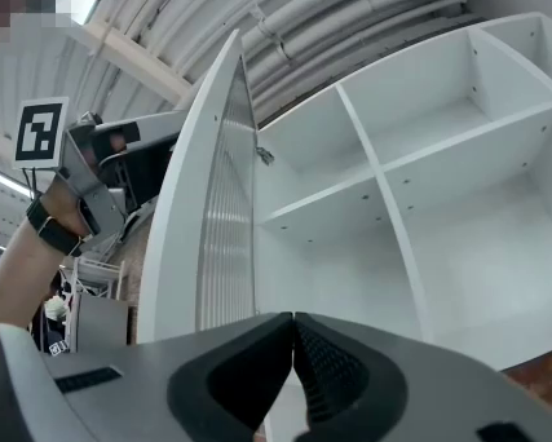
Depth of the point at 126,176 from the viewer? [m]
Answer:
0.200
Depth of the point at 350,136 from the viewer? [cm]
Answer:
57.7
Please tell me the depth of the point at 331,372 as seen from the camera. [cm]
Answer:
7.0
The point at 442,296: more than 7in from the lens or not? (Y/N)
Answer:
Y
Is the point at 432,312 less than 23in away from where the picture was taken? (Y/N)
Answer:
Y
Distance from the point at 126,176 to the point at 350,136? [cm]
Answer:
60.6
